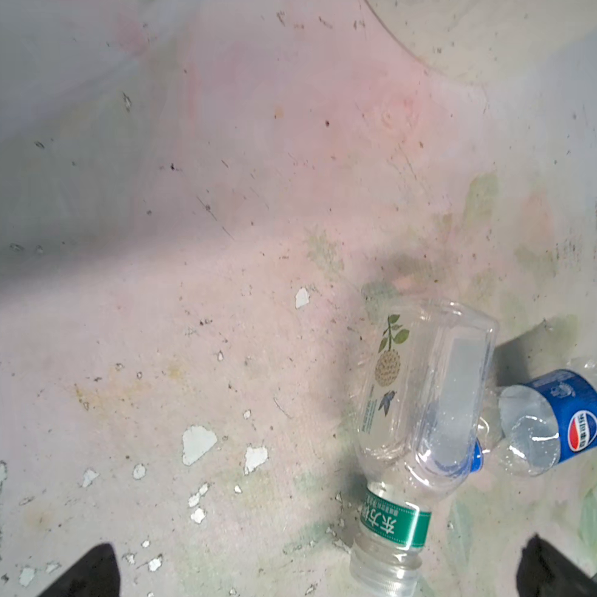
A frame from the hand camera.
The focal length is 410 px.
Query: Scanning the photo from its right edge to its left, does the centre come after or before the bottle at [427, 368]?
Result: after
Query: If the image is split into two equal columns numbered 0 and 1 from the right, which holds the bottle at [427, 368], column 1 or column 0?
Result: column 0
